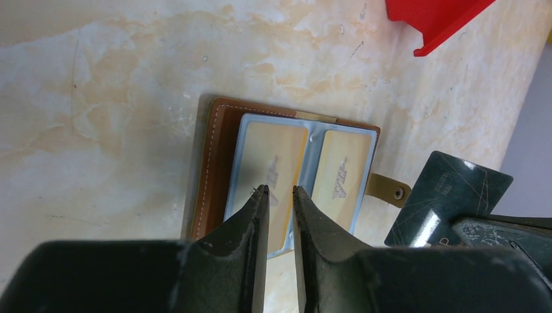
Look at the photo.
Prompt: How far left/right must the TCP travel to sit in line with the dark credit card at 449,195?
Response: Right by 121 mm

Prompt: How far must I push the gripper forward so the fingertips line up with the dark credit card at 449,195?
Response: Roughly 26 mm

